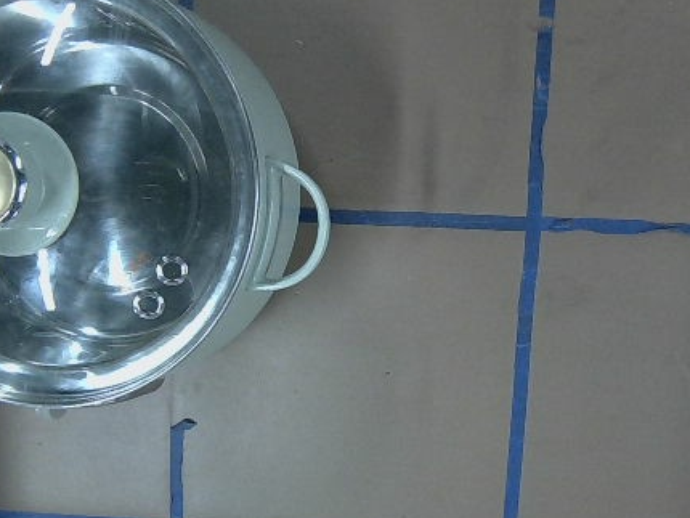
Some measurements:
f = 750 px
The point at [389, 321] is at a depth of 520 mm.
The camera sees the point at [584, 385] at a depth of 509 mm.
Looking through the camera, the point at [628, 414] is about 507 mm away.
